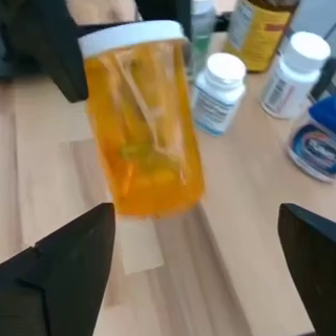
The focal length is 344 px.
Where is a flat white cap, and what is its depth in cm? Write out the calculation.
Location: (134, 37)
Edges: (80, 46), (180, 26)
Span in pixels = sqrt((180 - 80)^2 + (46 - 26)^2) = 102 px
True span: about 3.7 cm
Distance from the camera = focal length * true span / span in pixels = 344 * 3.7 / 102 = 12.5 cm
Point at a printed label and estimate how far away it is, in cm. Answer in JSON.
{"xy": [324, 153], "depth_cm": 34.7}
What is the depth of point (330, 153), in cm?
34.3
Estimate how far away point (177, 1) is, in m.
0.143
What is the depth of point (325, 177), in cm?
36.8
